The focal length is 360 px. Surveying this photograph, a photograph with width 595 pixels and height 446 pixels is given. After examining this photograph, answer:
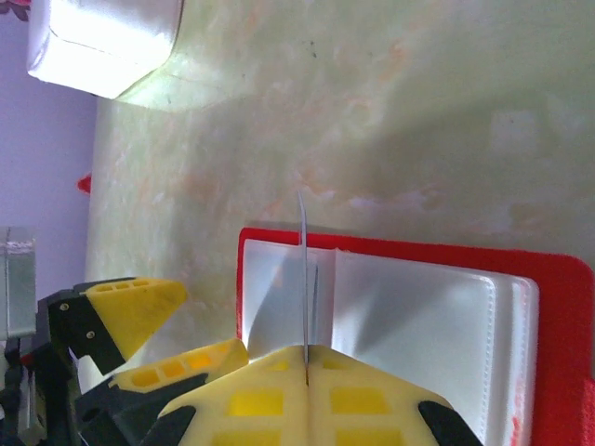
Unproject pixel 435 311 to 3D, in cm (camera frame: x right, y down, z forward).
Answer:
(4.3, 2.8, 11.5)

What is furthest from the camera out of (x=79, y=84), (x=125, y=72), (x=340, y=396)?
(x=79, y=84)

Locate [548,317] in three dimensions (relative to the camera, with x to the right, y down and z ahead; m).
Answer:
(0.065, 0.024, 0.093)

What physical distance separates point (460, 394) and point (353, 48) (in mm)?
139

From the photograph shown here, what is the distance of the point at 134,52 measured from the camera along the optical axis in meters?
0.321

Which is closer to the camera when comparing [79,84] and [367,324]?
[367,324]

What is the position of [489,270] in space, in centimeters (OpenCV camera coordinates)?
(5.6, 1.4, 10.6)

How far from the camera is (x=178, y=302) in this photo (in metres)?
0.263

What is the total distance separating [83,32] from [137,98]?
0.108 meters

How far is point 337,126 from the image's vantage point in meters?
0.162

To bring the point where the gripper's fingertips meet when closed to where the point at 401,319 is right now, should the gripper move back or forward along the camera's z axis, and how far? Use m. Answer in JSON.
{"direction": "forward", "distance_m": 0.031}

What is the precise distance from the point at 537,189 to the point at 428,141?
3.9cm

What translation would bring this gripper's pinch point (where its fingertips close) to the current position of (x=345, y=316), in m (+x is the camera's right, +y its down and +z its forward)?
(0.016, 0.000, 0.048)

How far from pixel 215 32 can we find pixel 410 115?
192mm

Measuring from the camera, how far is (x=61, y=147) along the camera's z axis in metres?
0.601

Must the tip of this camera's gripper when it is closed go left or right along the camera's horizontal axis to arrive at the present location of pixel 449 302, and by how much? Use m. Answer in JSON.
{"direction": "right", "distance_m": 0.045}

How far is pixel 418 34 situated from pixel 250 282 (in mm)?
134

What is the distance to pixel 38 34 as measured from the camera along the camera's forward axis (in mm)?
356

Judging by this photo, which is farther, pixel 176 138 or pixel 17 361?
pixel 176 138

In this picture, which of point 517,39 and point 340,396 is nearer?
point 340,396

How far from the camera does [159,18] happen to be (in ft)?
0.999

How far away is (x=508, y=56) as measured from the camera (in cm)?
10.9

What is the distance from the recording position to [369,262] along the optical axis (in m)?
0.136

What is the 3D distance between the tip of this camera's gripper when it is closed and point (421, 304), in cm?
4.7

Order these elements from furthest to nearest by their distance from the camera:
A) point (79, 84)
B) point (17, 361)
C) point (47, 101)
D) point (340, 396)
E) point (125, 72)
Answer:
1. point (47, 101)
2. point (79, 84)
3. point (125, 72)
4. point (17, 361)
5. point (340, 396)

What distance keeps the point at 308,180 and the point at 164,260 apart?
184mm

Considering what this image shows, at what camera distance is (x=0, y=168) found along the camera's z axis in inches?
21.72
